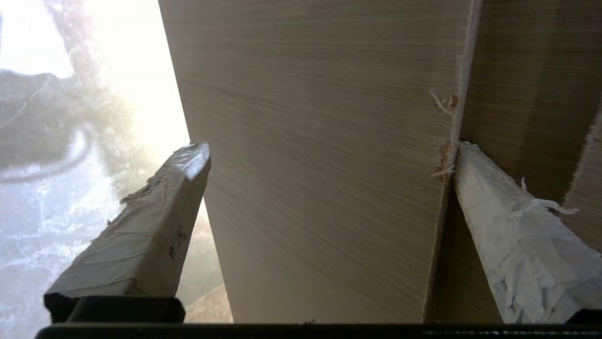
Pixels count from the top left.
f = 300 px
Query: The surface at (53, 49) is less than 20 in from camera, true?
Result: Yes
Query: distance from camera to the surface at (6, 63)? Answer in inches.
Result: Depth: 12.7 in.
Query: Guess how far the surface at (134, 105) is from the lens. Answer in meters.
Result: Approximately 0.411 m.
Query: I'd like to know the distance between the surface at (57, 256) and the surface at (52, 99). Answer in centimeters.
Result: Around 21.8 cm.
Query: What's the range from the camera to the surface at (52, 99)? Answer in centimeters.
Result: The depth is 35.5 cm.
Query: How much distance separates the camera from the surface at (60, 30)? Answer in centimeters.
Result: Estimated at 33.9 cm.
